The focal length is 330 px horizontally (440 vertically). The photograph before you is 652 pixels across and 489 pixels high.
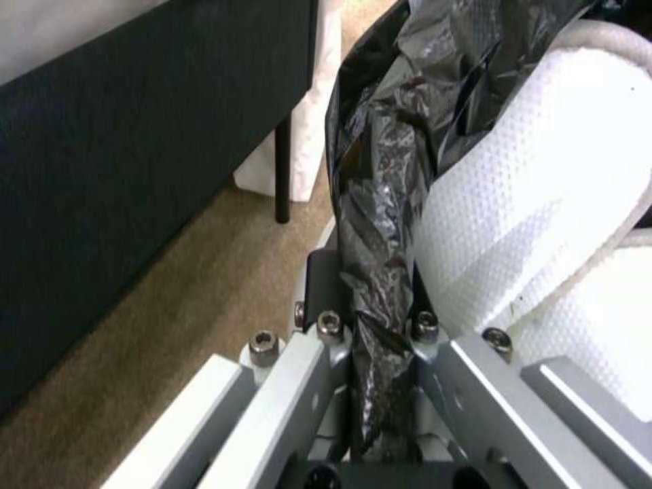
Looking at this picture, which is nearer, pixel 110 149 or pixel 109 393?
pixel 110 149

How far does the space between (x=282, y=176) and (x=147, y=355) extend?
26.2 centimetres

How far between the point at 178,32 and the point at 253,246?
12.76 inches

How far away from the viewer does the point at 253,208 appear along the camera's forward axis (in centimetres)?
57.3

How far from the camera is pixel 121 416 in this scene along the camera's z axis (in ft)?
1.316

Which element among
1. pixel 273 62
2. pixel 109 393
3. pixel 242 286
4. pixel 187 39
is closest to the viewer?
pixel 187 39

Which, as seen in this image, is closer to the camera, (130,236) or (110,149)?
(110,149)

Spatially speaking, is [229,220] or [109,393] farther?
[229,220]

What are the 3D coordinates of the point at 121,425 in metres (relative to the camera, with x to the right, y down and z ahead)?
(-0.245, 0.165, 0.397)

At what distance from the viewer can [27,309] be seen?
0.219m

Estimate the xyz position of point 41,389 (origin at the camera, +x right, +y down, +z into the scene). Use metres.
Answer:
(-0.349, 0.135, 0.404)

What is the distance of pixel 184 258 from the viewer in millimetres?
513

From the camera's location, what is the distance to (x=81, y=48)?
0.626 feet

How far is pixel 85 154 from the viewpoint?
214 millimetres

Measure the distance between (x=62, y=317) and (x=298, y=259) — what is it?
33.2cm

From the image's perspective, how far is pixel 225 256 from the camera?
0.523 m

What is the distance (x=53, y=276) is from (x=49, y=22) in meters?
0.123

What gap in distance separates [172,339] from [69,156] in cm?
28.7

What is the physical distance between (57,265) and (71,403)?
0.831ft

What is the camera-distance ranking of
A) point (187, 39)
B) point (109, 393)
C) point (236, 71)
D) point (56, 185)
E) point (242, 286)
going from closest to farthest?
point (56, 185), point (187, 39), point (236, 71), point (109, 393), point (242, 286)

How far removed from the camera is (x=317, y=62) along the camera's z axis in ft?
1.440

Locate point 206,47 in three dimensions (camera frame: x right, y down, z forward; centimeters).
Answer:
(-9.4, -11.6, 26.1)

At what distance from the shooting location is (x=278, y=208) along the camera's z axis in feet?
1.774
